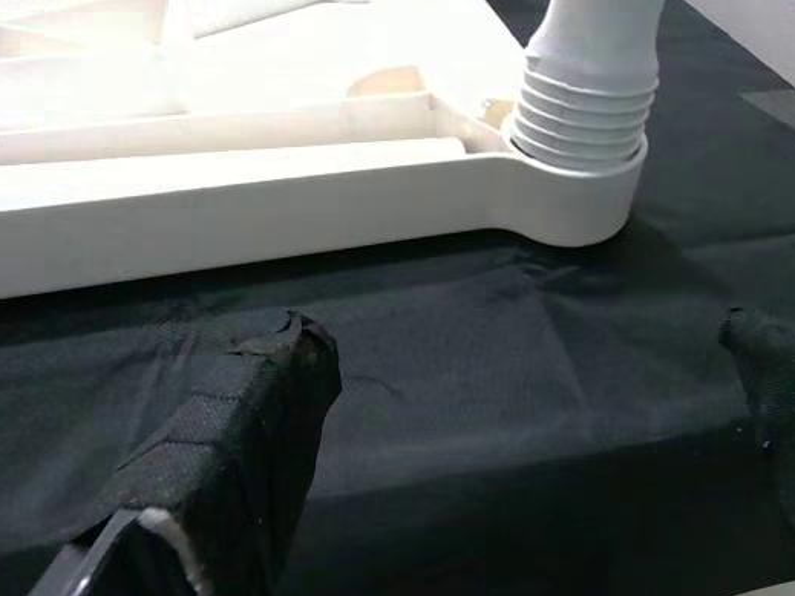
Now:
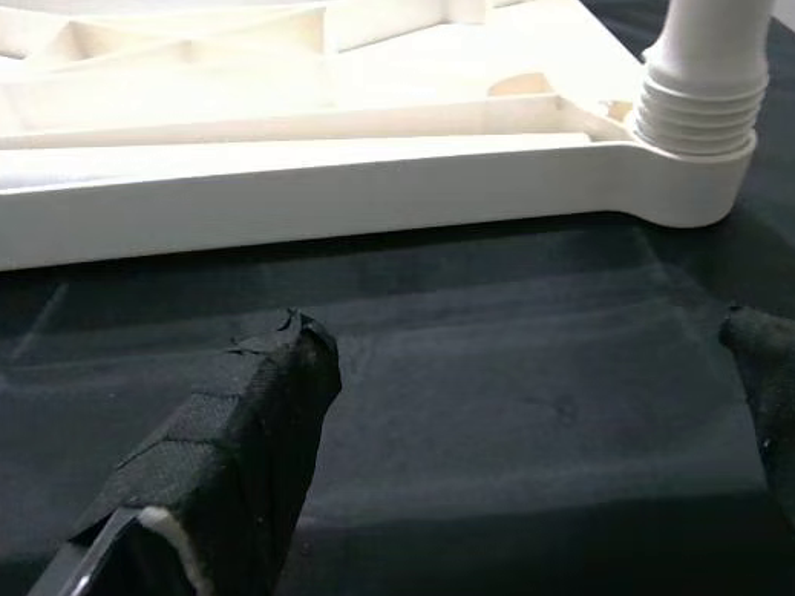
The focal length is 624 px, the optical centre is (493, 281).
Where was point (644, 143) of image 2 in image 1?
[523, 155]
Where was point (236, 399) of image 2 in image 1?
on the gripper
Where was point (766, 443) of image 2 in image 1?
on the gripper
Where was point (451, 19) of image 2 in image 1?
out of view
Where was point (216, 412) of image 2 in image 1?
on the gripper
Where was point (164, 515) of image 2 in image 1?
on the gripper
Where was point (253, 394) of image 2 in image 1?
on the gripper
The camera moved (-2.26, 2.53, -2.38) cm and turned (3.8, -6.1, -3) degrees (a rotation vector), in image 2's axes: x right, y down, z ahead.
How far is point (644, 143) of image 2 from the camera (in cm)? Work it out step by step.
In image 1: (523, 155)
Lens distortion: small
Without the rotation = (523, 155) rotated by (-3.8, 6.1, 3) degrees = (595, 200)
Parallax in y = 200 − 143 = 57 px
Pixels from centre = 200 − 281 = -81 px
Depth = (focal length × move down − pixels from centre × move ahead) ÷ parallax = (624 × 2.53 − (-81) × (-2.38)) ÷ 57 = (1578.72 − 192.78) ÷ 57 = 1385.94 ÷ 57 = 24.3 cm
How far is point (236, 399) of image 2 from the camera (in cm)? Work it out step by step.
In image 1: it moves with the camera, so can't triangulate
Depth by eye ≈ 7.1 cm
